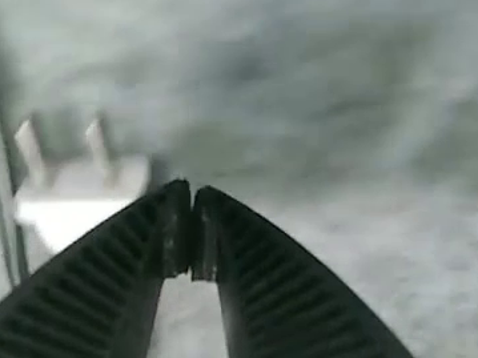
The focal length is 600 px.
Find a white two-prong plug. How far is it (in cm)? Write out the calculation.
Position in the image: (65, 197)
Opposite edges: (20, 186), (147, 184)
Span in the image = √((147 - 20)² + (186 - 184)²) = 127 px
Actual span ≈ 3.0 cm
Distance = focal length × actual span / span in the image = 600 × 3.0 / 127 = 14.2 cm
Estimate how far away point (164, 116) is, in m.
0.13
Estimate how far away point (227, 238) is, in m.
0.11
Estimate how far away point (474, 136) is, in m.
0.13
